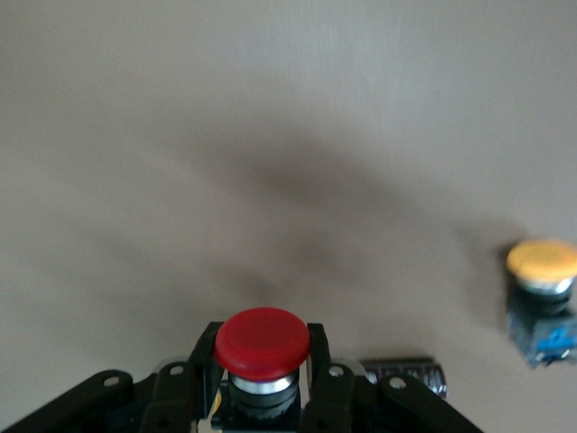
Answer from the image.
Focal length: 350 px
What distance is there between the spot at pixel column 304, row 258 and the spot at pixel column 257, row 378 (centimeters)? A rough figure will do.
Approximately 14 cm.
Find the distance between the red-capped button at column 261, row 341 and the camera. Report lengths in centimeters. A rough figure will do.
Depth: 13 cm.
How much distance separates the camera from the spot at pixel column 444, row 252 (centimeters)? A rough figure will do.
24 cm or so.
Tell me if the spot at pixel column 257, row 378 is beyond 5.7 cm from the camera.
Yes
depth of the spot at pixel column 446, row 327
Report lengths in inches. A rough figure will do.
The camera is 10 in from the spot at pixel column 446, row 327.
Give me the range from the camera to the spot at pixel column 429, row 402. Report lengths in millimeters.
It's roughly 100 mm from the lens.
